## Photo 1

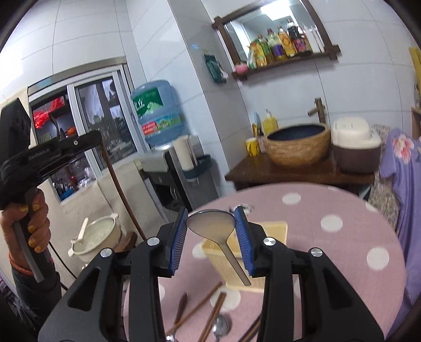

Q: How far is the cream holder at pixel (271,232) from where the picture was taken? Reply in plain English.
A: From the viewpoint of this photo, the cream holder at pixel (271,232) is 0.257 m away.
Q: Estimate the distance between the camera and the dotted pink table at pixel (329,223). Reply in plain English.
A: The dotted pink table at pixel (329,223) is at a depth of 0.344 m.
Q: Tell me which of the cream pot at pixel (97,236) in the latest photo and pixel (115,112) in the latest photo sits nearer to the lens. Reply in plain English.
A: Measured from the camera, the closer of the cream pot at pixel (97,236) in the latest photo and pixel (115,112) in the latest photo is the cream pot at pixel (97,236) in the latest photo.
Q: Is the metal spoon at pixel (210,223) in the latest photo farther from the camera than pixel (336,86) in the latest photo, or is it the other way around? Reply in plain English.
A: Between the metal spoon at pixel (210,223) in the latest photo and pixel (336,86) in the latest photo, the greater distance from the camera belongs to pixel (336,86) in the latest photo.
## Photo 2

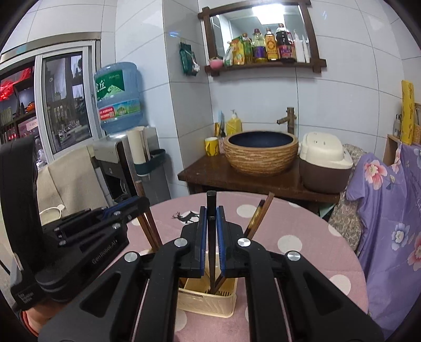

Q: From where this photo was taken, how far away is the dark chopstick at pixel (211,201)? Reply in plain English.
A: The image puts the dark chopstick at pixel (211,201) at a depth of 0.118 m.
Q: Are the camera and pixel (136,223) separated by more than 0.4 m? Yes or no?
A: Yes
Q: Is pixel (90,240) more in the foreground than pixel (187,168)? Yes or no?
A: Yes
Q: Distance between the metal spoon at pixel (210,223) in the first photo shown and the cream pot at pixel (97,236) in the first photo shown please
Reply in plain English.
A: The metal spoon at pixel (210,223) in the first photo shown and the cream pot at pixel (97,236) in the first photo shown are 0.801 m apart.
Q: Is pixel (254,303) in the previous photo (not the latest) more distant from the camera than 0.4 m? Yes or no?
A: No
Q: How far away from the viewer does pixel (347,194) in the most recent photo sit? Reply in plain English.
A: The z-distance from the camera to pixel (347,194) in the most recent photo is 0.452 m.
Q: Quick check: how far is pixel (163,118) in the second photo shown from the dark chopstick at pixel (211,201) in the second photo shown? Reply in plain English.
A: The distance from pixel (163,118) in the second photo shown to the dark chopstick at pixel (211,201) in the second photo shown is 0.809 m.
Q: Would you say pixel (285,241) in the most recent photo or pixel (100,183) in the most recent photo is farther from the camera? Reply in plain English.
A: In terms of distance to the camera, between pixel (285,241) in the most recent photo and pixel (100,183) in the most recent photo the larger belongs to pixel (100,183) in the most recent photo.
